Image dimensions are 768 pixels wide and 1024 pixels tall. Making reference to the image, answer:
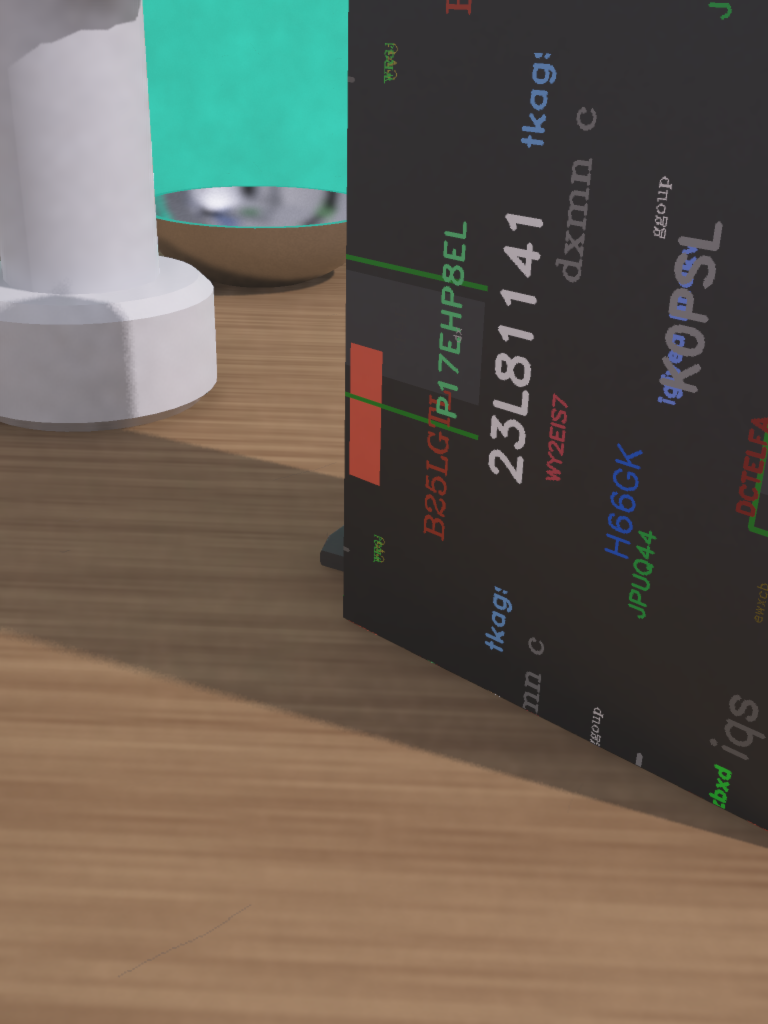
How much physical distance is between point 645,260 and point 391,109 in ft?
0.160

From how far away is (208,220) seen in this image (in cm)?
49.4

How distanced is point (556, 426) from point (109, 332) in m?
0.161

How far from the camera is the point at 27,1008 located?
0.133 meters

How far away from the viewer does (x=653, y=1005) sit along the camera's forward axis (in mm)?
135

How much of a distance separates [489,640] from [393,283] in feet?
0.204

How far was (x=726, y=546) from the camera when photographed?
15.3 centimetres

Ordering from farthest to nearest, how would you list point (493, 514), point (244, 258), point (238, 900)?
point (244, 258)
point (493, 514)
point (238, 900)

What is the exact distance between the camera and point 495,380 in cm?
17.2

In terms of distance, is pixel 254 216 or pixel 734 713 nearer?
pixel 734 713

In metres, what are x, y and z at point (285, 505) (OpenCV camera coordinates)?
(-0.023, -0.002, 0.263)

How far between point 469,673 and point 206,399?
0.162 metres

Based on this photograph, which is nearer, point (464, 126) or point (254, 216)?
point (464, 126)

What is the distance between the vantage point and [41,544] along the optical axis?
242 millimetres

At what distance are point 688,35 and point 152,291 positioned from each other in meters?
0.196

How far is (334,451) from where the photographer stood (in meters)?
0.294

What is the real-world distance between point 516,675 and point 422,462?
3.9 cm

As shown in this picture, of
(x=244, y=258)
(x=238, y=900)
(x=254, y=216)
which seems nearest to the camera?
(x=238, y=900)

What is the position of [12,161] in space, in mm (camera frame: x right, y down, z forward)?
(-96, -90, 286)

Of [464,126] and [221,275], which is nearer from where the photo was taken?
[464,126]

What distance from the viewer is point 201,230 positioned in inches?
16.46

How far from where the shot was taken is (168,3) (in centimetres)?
85.6

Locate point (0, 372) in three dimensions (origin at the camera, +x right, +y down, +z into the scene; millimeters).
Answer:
(-102, -37, 295)
